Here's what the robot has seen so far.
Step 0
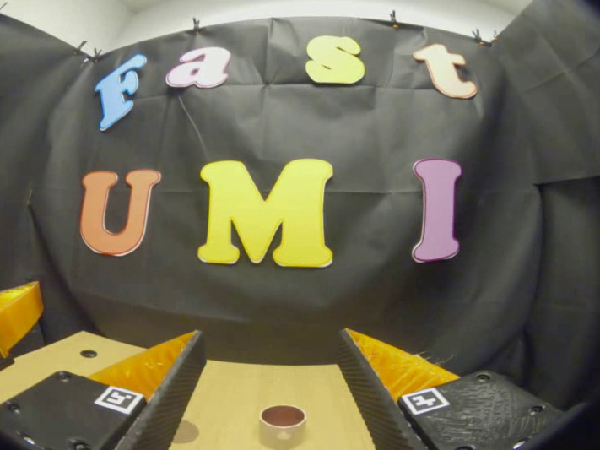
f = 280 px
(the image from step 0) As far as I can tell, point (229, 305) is 72 centimetres from the camera.
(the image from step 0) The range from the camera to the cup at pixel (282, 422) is 38 centimetres.
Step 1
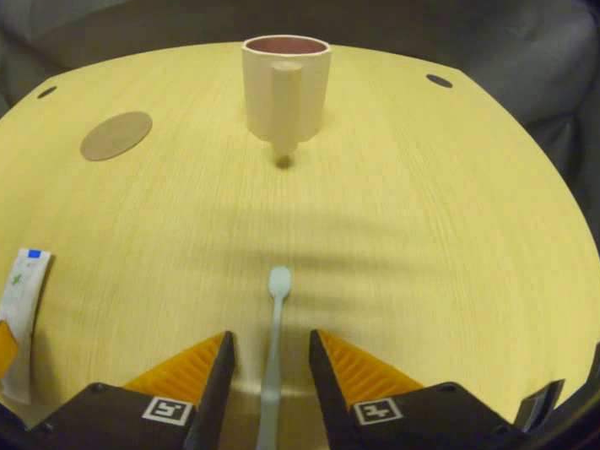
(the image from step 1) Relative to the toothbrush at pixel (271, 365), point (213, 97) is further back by 16 centimetres.
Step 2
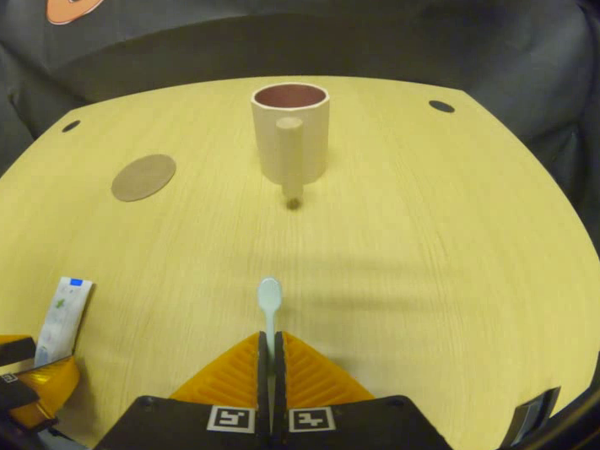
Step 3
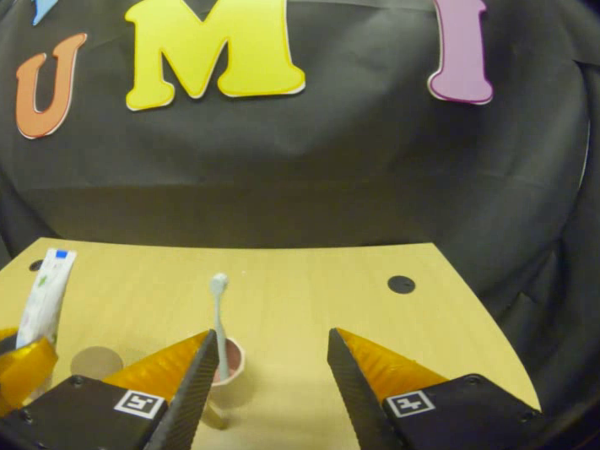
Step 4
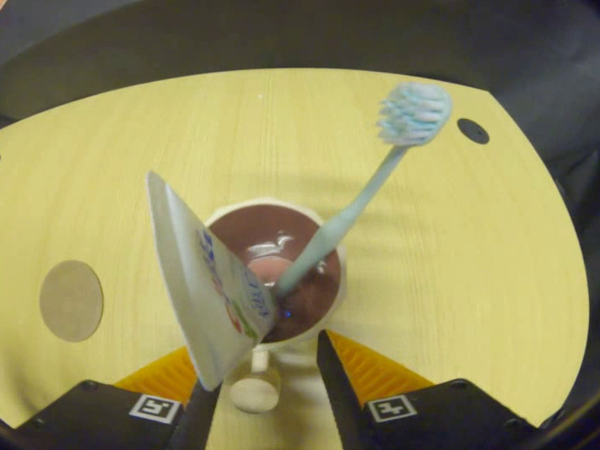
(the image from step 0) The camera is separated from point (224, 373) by 62 centimetres.
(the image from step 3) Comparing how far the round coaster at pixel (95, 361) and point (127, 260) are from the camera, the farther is point (127, 260).
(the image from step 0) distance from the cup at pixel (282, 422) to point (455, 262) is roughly 64 centimetres
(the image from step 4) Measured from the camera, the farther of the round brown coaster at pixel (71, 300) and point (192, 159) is point (192, 159).
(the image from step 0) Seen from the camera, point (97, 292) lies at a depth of 67 centimetres.
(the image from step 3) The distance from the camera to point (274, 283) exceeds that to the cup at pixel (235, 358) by 22 centimetres.
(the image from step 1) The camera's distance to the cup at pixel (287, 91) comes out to 18 centimetres.
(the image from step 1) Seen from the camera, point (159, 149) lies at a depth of 24 centimetres.
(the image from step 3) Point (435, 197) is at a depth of 49 centimetres.
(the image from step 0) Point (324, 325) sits 72 centimetres from the camera.
